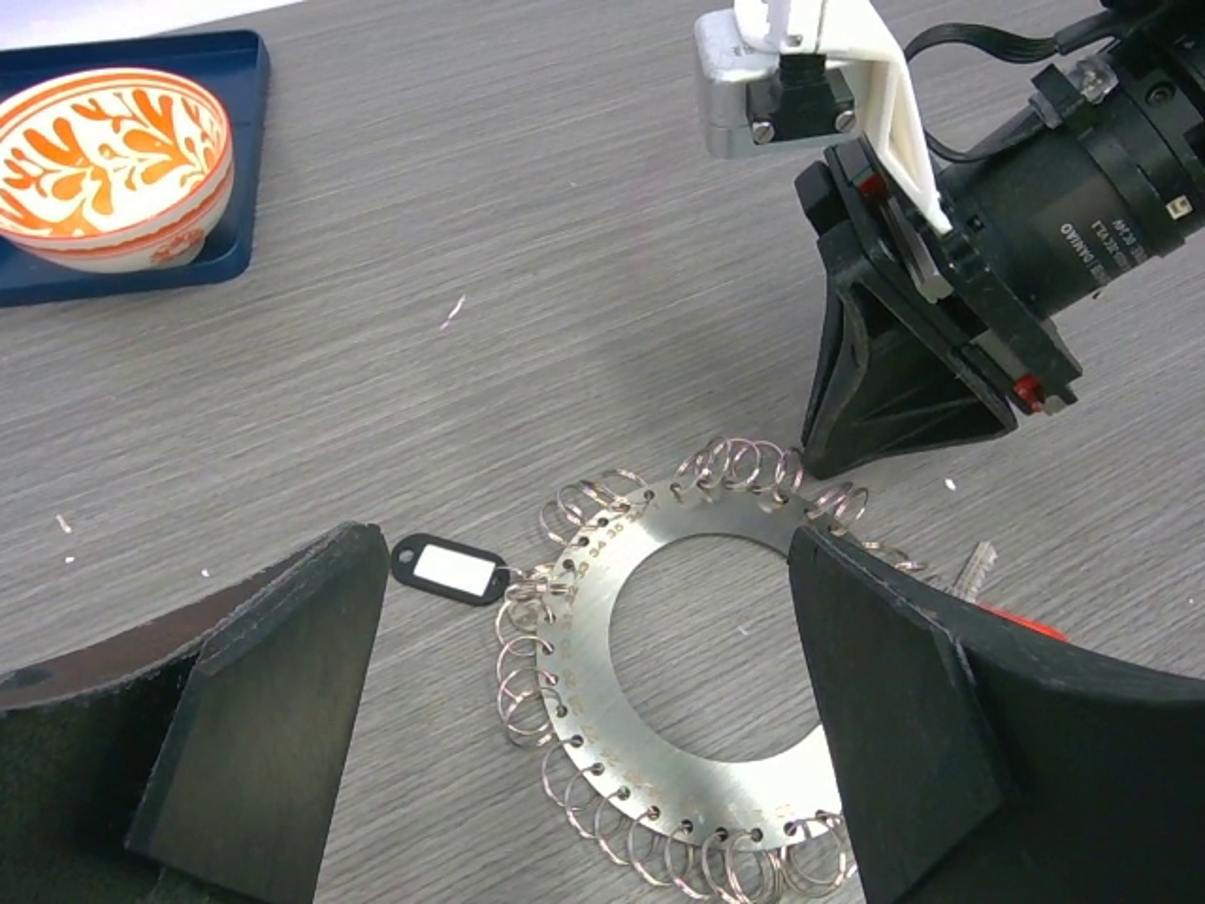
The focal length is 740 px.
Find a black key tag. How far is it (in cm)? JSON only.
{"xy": [437, 565], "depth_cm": 28.5}
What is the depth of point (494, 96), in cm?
45.2
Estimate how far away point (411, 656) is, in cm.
26.8
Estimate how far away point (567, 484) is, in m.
0.307
